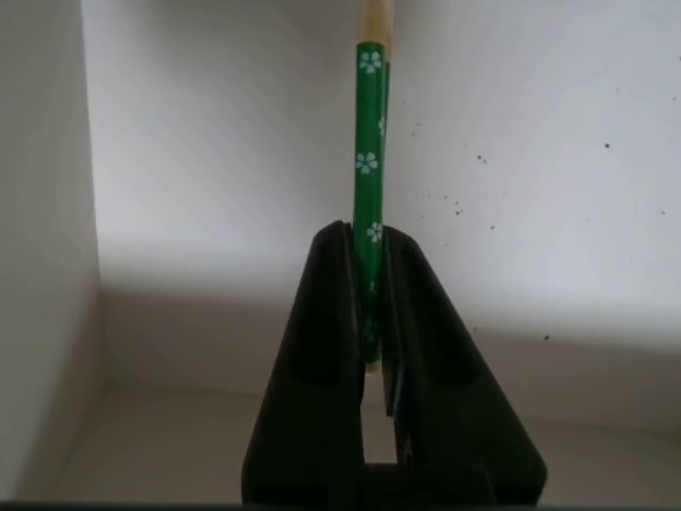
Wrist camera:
The depth of the spot at pixel (626,317) is 23.6 centimeters.
The z-distance from the camera to the spot at pixel (276,314) is 23.0 centimeters.
In camera coordinates, the drawer located at (564,182) has a depth of 20.0 centimeters.
The distance of the drawer located at (564,182) from the spot at pixel (10,424) is about 23.2 centimeters.
The depth at the spot at pixel (161,395) is 24.1 centimeters.
